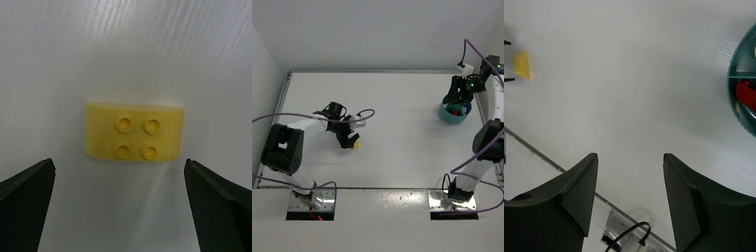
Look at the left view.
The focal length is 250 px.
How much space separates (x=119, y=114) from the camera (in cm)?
14.5

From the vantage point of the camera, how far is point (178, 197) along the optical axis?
18.2 centimetres

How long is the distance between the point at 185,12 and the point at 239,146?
0.096 m

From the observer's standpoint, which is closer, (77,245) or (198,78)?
(198,78)

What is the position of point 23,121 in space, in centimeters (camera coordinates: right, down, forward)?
(-6.5, -0.3, 16.1)

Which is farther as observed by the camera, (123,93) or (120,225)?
(120,225)

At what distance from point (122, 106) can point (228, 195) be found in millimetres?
85

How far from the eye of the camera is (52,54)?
0.153 metres

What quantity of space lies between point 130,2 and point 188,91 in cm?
6.3

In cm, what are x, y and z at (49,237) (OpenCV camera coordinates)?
(-5.6, 8.2, 18.3)

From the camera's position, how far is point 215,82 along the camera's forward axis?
163 mm

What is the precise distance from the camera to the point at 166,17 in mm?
152

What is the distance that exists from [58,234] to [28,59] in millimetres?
123

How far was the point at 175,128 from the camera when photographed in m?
0.154

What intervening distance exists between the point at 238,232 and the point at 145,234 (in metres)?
0.122

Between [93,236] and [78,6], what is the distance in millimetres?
155

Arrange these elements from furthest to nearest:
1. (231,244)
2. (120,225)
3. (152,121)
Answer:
(120,225) > (152,121) > (231,244)

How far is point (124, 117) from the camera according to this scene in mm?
144

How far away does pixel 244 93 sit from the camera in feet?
0.544

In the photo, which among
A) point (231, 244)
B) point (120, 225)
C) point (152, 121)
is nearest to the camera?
point (231, 244)

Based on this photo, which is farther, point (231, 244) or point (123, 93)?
point (123, 93)

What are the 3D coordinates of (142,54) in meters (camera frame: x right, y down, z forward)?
(0.010, -0.043, 0.156)

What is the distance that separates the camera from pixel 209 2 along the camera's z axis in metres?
0.151
